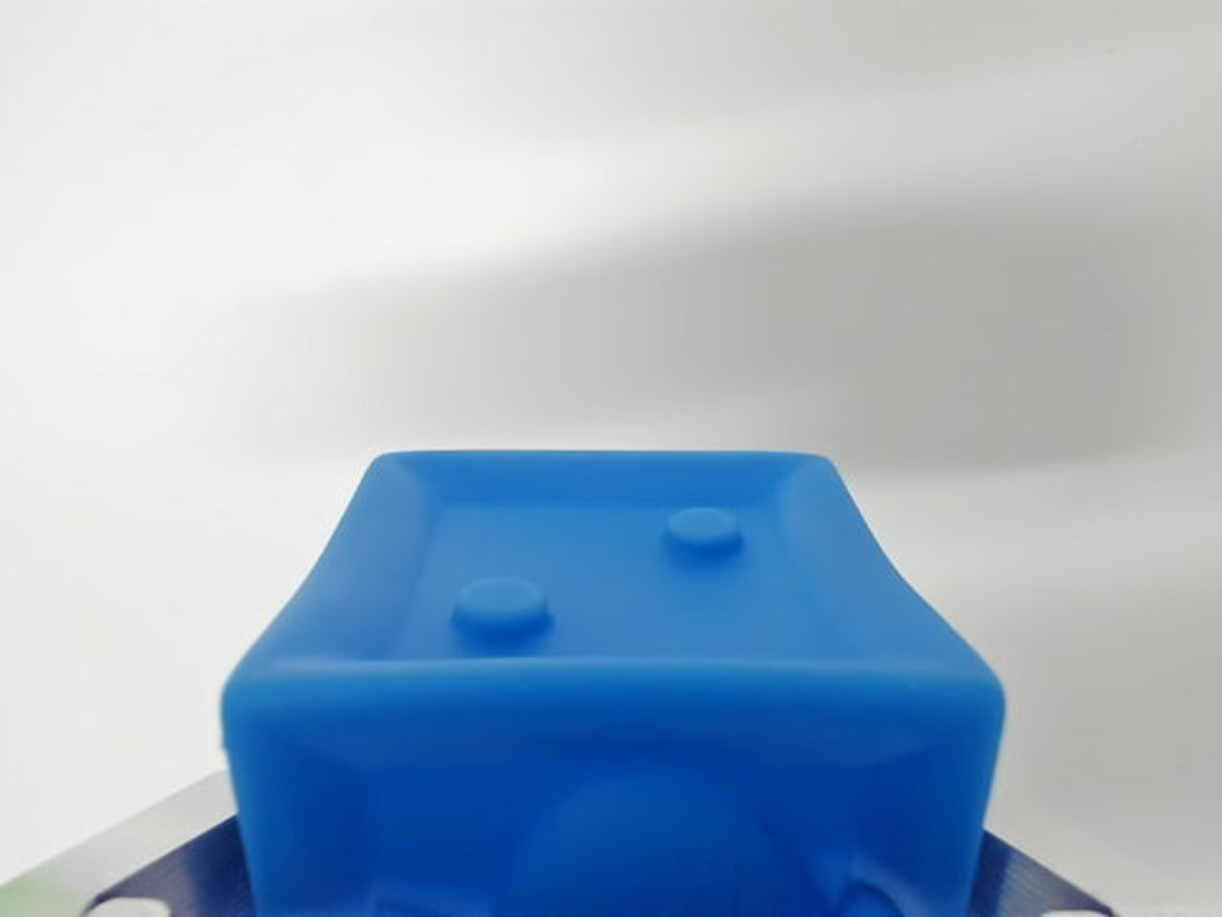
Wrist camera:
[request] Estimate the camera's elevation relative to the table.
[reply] about 22.3 cm
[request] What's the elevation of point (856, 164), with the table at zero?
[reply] about 0.0 cm
